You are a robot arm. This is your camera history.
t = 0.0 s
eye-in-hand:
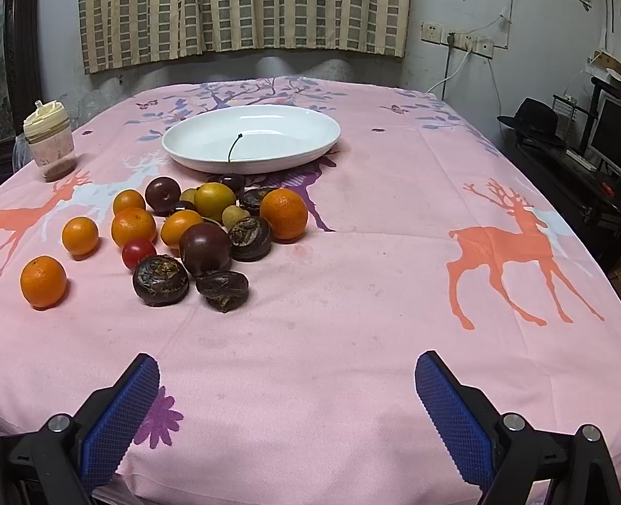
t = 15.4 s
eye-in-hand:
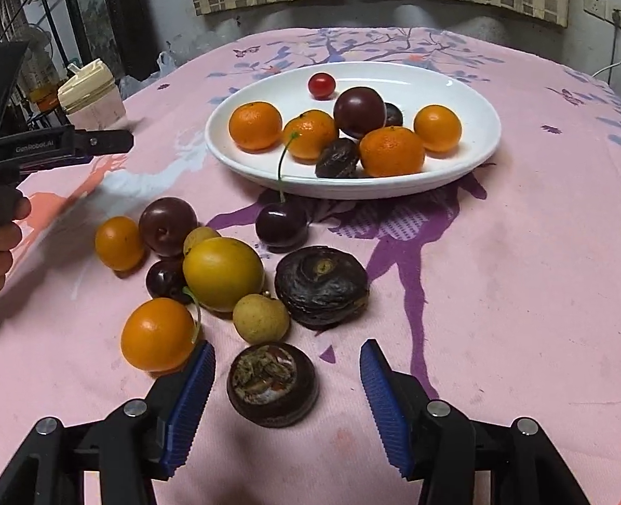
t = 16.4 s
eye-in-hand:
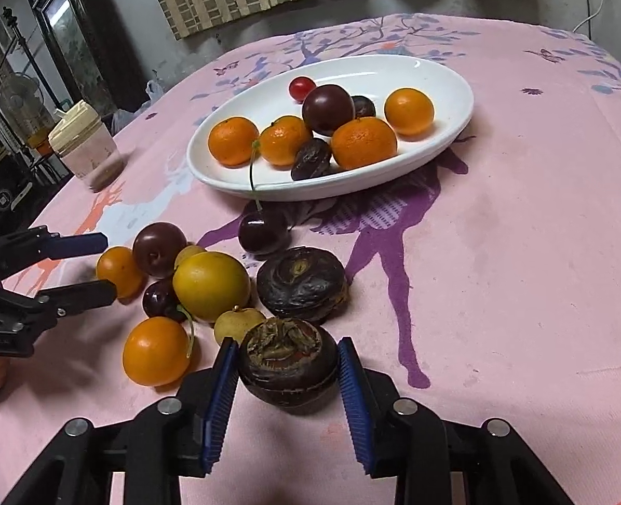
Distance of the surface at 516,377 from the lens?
It's roughly 10.5 centimetres from the lens.

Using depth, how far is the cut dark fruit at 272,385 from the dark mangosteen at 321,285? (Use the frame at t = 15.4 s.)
The distance is about 5.0 centimetres.

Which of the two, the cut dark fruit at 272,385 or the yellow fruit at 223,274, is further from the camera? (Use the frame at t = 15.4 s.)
The yellow fruit is further away.

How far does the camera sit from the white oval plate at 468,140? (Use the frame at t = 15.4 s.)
23.6 centimetres.

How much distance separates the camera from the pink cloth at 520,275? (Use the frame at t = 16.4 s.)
Depth: 13.6 centimetres.

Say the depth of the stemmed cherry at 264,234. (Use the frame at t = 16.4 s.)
Roughly 18.4 centimetres from the viewpoint.

